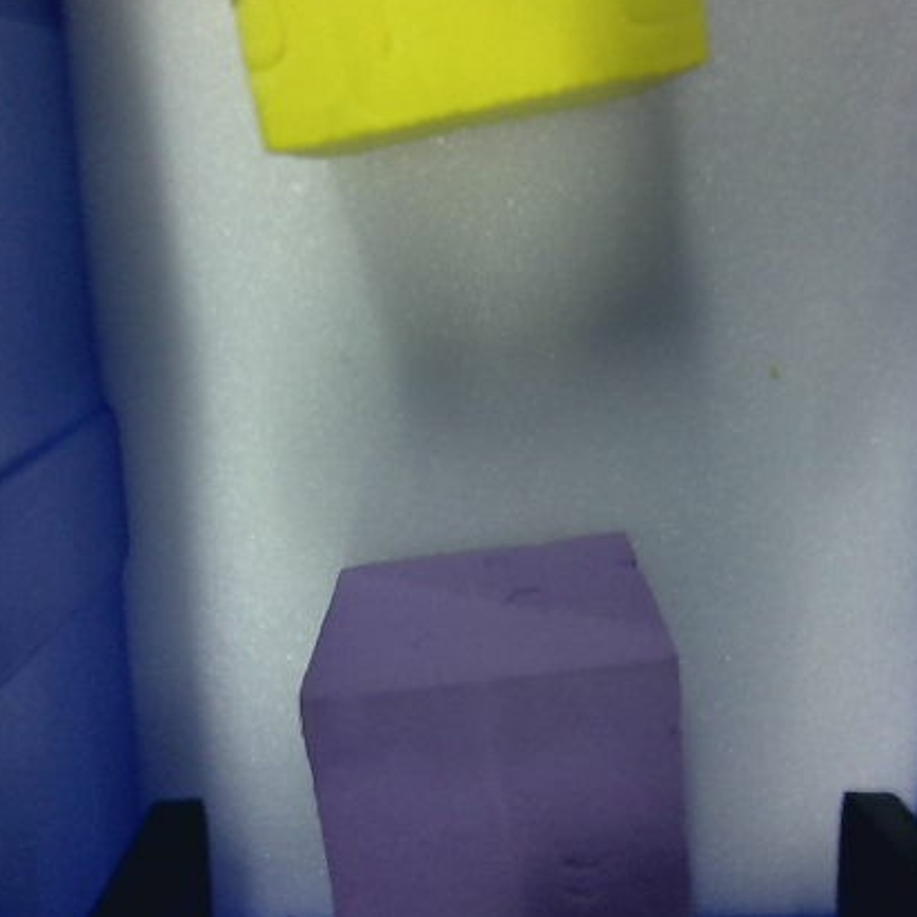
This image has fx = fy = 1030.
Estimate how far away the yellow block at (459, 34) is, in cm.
13.0
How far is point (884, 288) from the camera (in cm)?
19.5
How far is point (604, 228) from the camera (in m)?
0.19
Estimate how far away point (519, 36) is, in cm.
13.0
